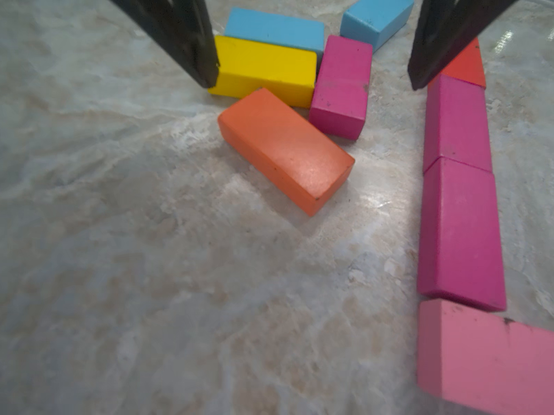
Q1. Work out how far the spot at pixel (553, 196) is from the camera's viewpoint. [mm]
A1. About 110mm

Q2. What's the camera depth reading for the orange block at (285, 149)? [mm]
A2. About 105mm

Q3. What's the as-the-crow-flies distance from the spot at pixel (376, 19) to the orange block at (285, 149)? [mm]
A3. About 123mm

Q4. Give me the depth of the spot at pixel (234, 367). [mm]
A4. About 86mm

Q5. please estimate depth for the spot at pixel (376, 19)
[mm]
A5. About 150mm

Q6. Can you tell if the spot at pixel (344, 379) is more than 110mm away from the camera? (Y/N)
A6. N

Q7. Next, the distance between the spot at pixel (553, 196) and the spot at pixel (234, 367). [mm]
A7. About 182mm

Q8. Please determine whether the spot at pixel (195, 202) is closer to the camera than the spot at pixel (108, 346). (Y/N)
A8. N

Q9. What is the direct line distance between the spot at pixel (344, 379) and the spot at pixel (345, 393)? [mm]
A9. About 4mm

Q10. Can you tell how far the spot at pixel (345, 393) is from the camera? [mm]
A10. About 81mm

